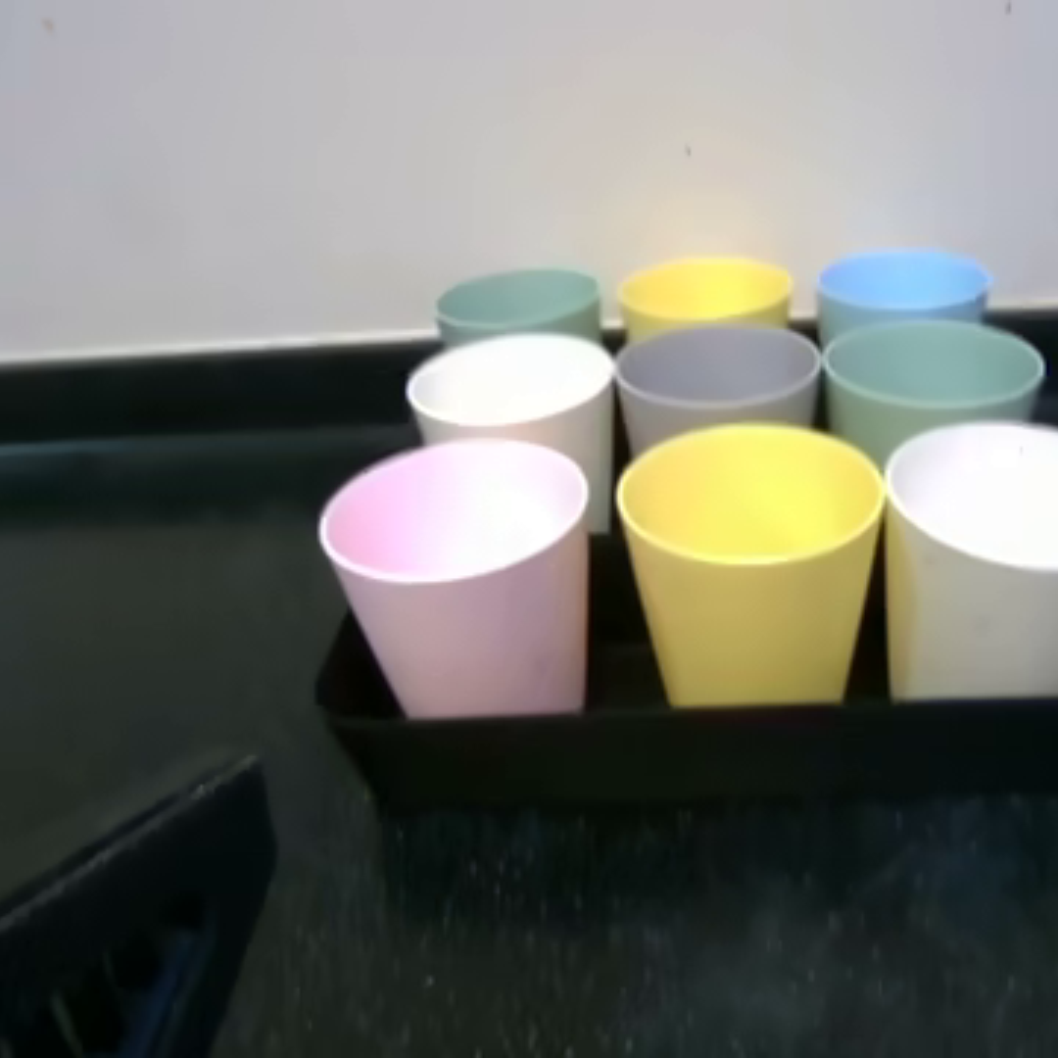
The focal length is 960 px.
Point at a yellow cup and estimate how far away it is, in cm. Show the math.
Position in the image: (747, 501)
Opposite edges: (748, 424), (758, 700)
Size in the image = sqrt((758 - 748)^2 + (700 - 424)^2) = 276 px
True size ≈ 8.6 cm
Depth = focal length * true size / size in the image = 960 * 8.6 / 276 = 29.9 cm
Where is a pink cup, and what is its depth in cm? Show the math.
Position in the image: (454, 539)
Opposite edges: (454, 442), (454, 715)
Size in the image = 715 - 442 = 273 px
True size ≈ 8.1 cm
Depth = focal length * true size / size in the image = 960 * 8.1 / 273 = 28.5 cm
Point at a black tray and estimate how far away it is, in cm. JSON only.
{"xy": [639, 750], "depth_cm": 27.0}
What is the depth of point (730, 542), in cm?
31.1
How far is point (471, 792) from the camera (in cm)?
28.3
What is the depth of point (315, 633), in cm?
37.0
